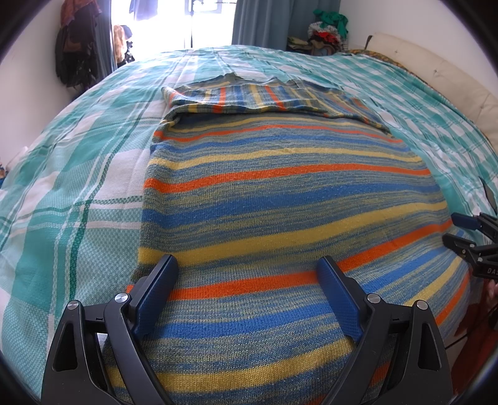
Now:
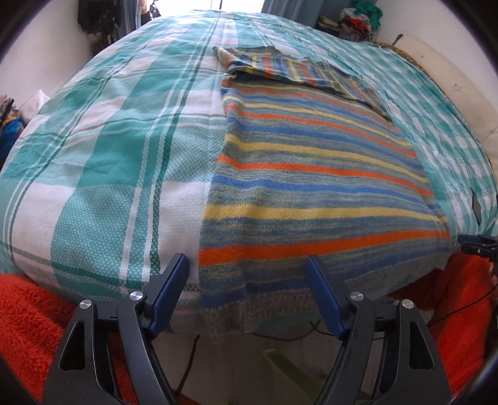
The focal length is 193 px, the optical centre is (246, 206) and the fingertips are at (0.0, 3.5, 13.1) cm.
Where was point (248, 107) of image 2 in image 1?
[180, 170]
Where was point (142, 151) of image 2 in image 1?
[53, 264]
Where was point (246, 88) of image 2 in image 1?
[189, 135]
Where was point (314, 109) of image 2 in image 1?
[284, 146]
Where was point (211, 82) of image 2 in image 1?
[146, 136]
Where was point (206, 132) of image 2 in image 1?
[117, 236]
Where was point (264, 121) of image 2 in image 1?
[198, 195]
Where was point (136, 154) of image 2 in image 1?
[48, 268]
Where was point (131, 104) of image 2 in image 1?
[62, 182]
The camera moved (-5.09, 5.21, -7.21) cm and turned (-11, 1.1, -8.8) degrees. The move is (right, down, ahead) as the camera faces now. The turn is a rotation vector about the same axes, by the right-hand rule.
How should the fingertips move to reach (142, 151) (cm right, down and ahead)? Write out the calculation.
Match in image 1: (53, 264)
Lens distortion: too large to triangulate
Depth by eye ≈ 15.1 cm
Right of the camera ≈ -9.4 cm
Down from the camera ≈ -5.0 cm
Offset = (right, down, depth) - fingertips = (-9.4, -5.0, 15.1) - (0.0, 3.5, 13.1) = (-9.4, -8.5, 2.0) cm
Is that point where the fingertips would close? no
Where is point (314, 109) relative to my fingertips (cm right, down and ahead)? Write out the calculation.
Match in image 1: (284, 146)
Lens distortion: too large to triangulate
Depth by eye ≈ 23.0 cm
Right of the camera ≈ 9.5 cm
Down from the camera ≈ -13.4 cm
Offset = (right, down, depth) - fingertips = (9.5, -13.4, 23.0) - (0.0, 3.5, 13.1) = (9.5, -16.9, 9.9) cm
Is that point where the fingertips would close? no
